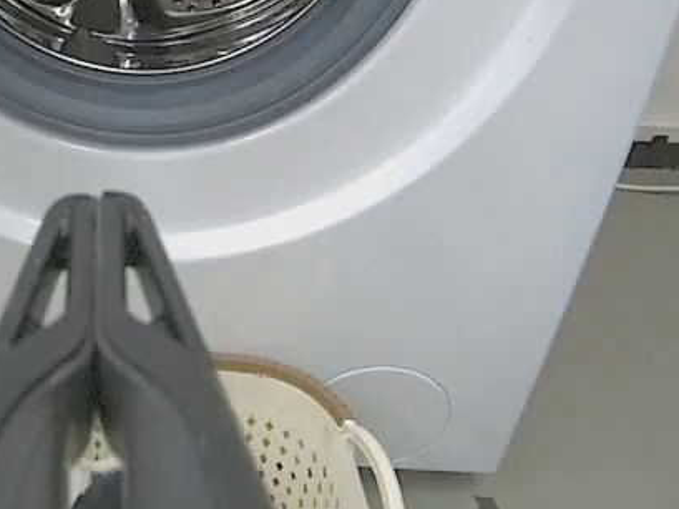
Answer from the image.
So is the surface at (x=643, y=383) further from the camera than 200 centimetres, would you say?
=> No.
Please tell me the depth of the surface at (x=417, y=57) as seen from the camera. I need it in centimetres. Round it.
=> 51 centimetres.
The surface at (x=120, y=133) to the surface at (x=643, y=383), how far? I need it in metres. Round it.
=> 0.61 metres.
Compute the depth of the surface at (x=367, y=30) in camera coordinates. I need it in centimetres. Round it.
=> 49 centimetres.
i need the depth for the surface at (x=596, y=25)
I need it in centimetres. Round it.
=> 49 centimetres.
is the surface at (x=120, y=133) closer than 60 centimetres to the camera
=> Yes.
